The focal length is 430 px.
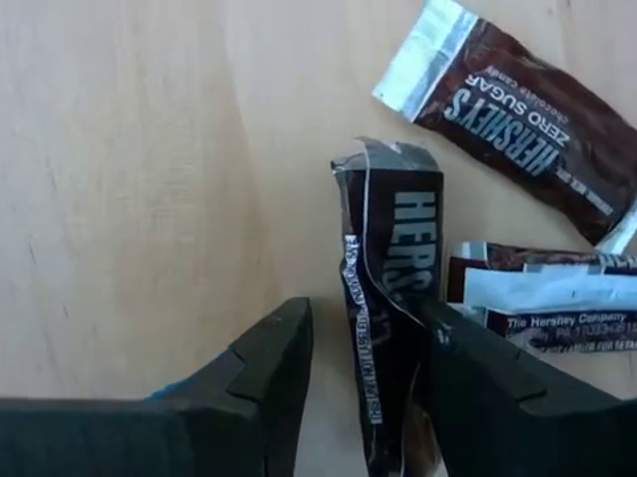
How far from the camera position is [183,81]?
101 mm

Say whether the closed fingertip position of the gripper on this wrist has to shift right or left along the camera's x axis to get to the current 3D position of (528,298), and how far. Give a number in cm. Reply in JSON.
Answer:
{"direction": "right", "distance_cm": 3.6}

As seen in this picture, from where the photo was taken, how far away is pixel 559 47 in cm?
10.7

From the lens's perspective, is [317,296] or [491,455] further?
[317,296]

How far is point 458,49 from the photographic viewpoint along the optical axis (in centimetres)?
9.8

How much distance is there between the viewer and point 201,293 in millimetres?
104

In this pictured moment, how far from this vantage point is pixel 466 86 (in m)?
0.098

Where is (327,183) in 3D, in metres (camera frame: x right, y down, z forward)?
(0.002, -0.013, 0.105)

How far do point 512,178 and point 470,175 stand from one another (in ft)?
0.033

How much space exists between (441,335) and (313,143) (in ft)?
0.174

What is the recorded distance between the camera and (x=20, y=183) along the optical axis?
10.0 centimetres

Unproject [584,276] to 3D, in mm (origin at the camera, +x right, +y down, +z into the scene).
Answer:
(61, 9, 97)

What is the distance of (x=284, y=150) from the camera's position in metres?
0.104

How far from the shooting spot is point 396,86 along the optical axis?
0.100 metres

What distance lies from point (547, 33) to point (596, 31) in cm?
1.4

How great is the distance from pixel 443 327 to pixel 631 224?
0.059 metres

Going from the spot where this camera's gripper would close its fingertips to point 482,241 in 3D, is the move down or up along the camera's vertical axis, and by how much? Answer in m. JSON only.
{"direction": "up", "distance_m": 0.019}

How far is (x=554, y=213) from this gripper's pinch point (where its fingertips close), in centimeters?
5.5

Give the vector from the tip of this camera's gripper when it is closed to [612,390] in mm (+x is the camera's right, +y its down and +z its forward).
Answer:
(67, 21, 4)

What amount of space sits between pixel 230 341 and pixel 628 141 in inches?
4.23

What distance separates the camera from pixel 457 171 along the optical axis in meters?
0.107

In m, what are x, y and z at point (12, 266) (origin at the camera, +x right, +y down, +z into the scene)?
(-0.071, 0.007, 0.101)

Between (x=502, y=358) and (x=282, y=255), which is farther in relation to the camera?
(x=282, y=255)

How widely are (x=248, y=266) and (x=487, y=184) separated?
6.3 cm

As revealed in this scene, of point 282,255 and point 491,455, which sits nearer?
point 491,455
